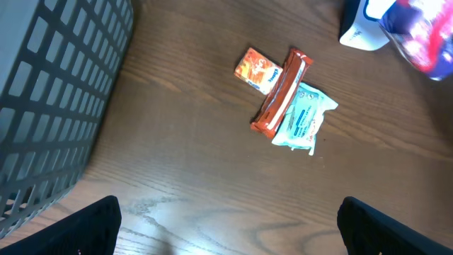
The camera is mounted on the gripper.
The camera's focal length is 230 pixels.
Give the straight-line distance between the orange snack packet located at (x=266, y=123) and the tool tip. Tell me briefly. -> 32.9cm from the fingertips.
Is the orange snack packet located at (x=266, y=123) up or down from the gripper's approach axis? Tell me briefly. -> It's down.
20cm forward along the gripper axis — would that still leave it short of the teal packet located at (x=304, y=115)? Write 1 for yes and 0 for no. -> 1
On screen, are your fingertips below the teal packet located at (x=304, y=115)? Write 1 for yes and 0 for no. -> 1.
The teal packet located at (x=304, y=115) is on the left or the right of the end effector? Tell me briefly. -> Should be right.
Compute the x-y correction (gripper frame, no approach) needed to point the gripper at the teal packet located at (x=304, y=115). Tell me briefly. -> It's 13.7cm right and 9.0cm down in the gripper's frame.
